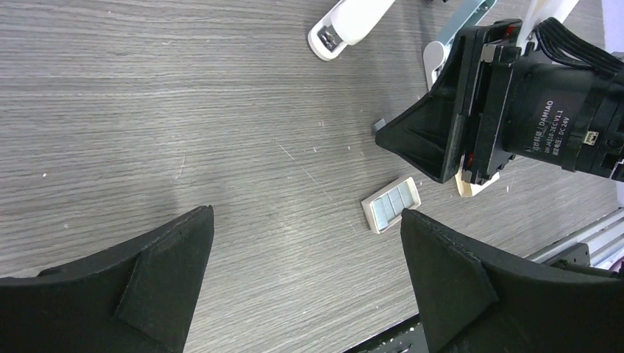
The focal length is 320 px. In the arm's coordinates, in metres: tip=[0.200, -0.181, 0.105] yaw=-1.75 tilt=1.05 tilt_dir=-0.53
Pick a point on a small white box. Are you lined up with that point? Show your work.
Small white box: at (397, 198)
Going straight down, the gripper lands at: (242, 212)
Error right in the picture ≈ 0.144 m
Error up in the picture ≈ 0.011 m
Picture right, in the arm's axes = (cos(yaw), sin(yaw)) = (cos(-1.75), sin(-1.75)) = (-0.178, -0.984)
Picture up, in the arm's axes = (-sin(yaw), cos(yaw)) = (0.984, -0.178)
Move = error right × picture right + error up × picture up = 0.144 × (-0.178, -0.984) + 0.011 × (0.984, -0.178) = (-0.015, -0.144) m
Target = tip + move = (0.200, -0.181) + (-0.015, -0.144) = (0.185, -0.325) m
Length of the move = √((-0.015)² + (-0.144)²) = 0.145 m
Lined up (within 0.02 m)? 0.145 ≥ 0.02, so no
